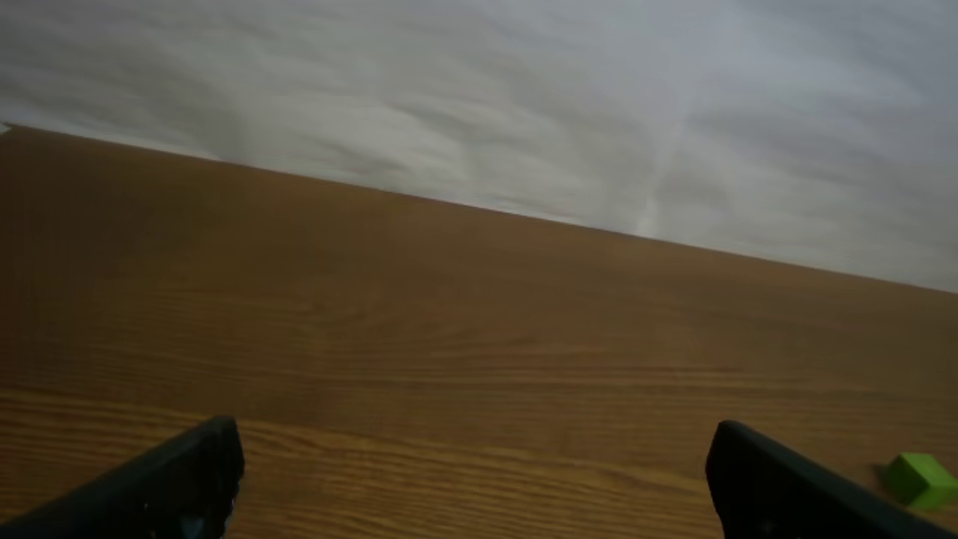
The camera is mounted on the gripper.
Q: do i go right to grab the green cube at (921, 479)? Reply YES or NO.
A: YES
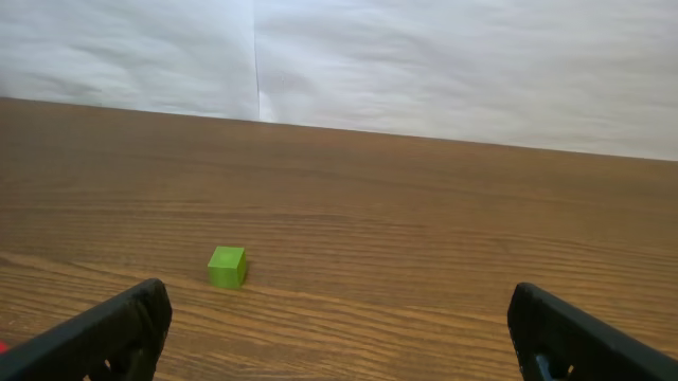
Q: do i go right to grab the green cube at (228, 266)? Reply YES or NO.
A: NO
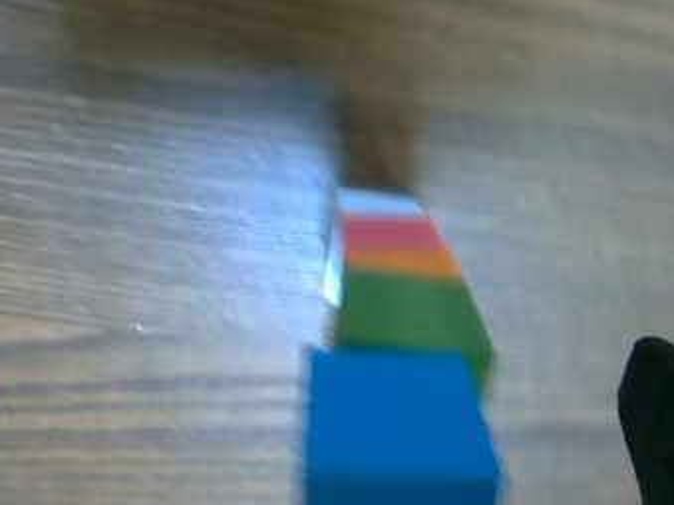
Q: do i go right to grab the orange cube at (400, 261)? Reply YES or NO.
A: YES
